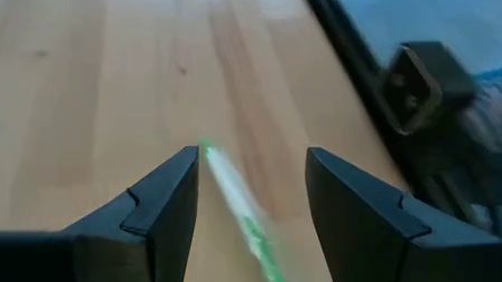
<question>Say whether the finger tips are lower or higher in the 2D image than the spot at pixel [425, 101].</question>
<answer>Lower.</answer>
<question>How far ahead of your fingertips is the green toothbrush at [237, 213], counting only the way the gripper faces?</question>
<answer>6.8 cm.</answer>
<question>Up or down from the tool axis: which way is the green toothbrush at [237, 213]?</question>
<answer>Down.</answer>
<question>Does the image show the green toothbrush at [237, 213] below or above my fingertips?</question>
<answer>Below.</answer>
